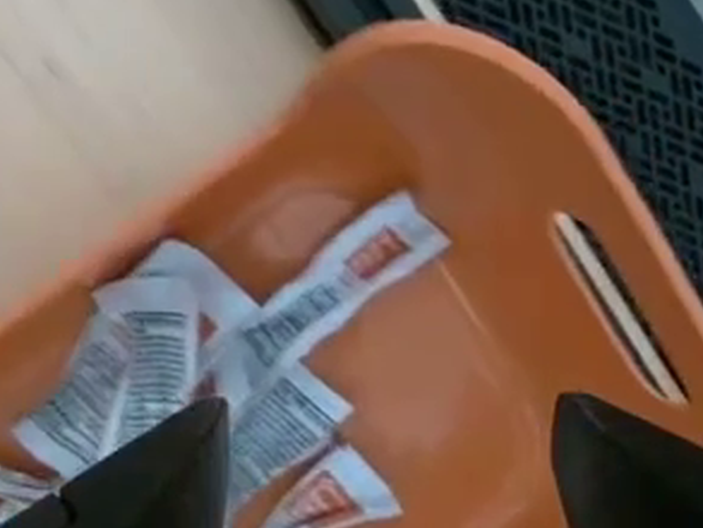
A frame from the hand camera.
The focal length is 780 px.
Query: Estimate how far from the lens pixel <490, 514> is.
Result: Looks like 20.6 centimeters.
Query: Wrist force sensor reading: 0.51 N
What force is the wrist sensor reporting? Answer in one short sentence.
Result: The wrist force sensor reads 0.51 N.
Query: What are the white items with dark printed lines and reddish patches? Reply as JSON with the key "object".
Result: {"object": "small packets"}
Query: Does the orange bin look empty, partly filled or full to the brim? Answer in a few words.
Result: Partly filled
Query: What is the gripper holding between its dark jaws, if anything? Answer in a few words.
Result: Nothing
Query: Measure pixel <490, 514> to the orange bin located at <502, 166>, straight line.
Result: The distance is about 10.2 centimeters.
